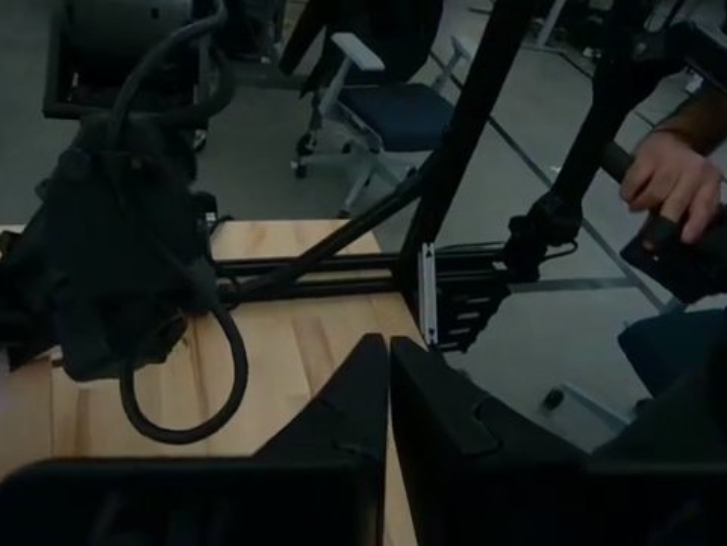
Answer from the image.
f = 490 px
(1) is the spot at pixel <179, 426> further away than 120 centimetres from cam
(Y/N)
Solution: N
(2) I need to know which is nearer the camera, the spot at pixel <255, 410> or the spot at pixel <161, 349>.
Solution: spot at pixel <161, 349>
(3) Which is more close to camera, the spot at pixel <682, 467> or the spot at pixel <332, 323>?
Solution: spot at pixel <682, 467>
(4) Say the depth of the spot at pixel <333, 278>. I need it in cm. Leave out the unit.
Solution: 80
(5) Does the gap between the lens and the spot at pixel <37, 93> exceed 200 centimetres? (Y/N)
Solution: Y
